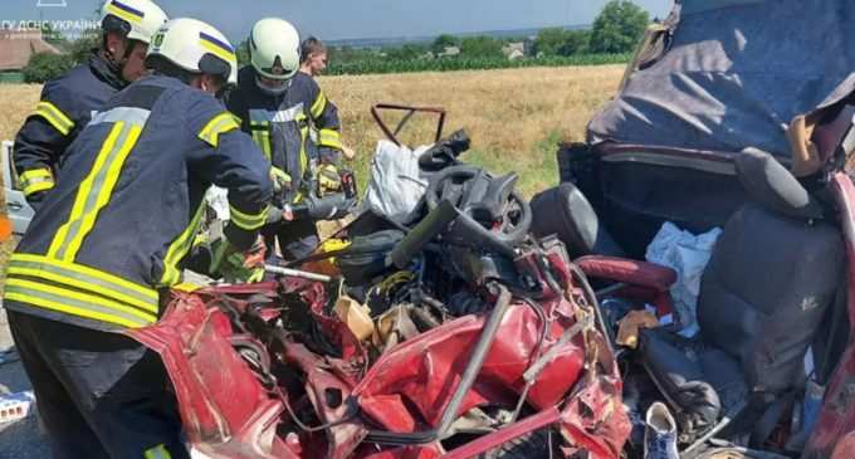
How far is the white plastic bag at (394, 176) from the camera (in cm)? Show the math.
Endpoints: (405, 145), (390, 220)
Real size: about 33.1 cm
Size in pixels = sqrt((405 - 390)^2 + (220 - 145)^2) = 76 px
Focal length: about 820 px
Distance = focal length * real size / size in pixels = 820 * 33.1 / 76 = 357.1 cm
